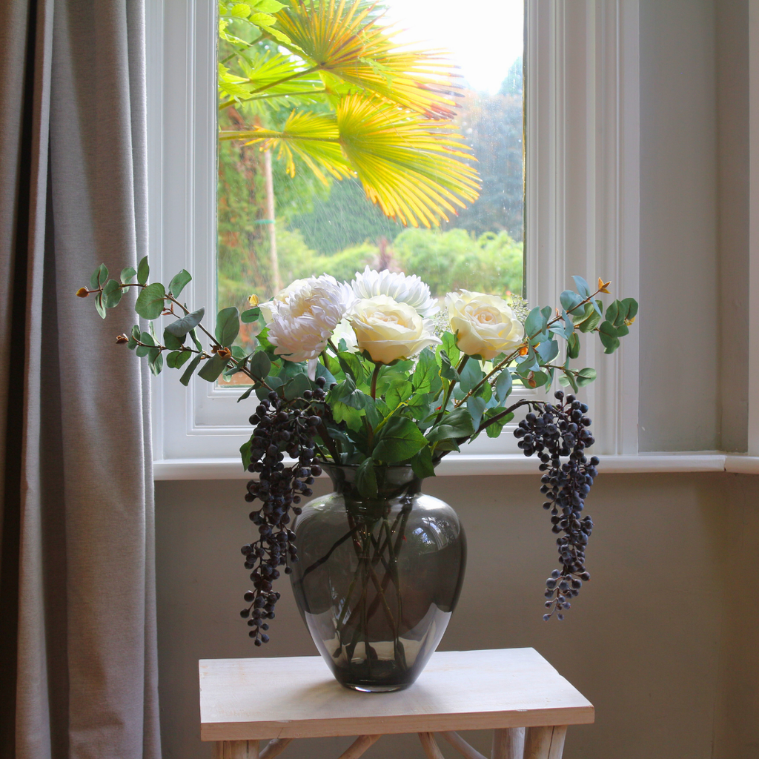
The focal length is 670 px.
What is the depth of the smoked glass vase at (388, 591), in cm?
85.1
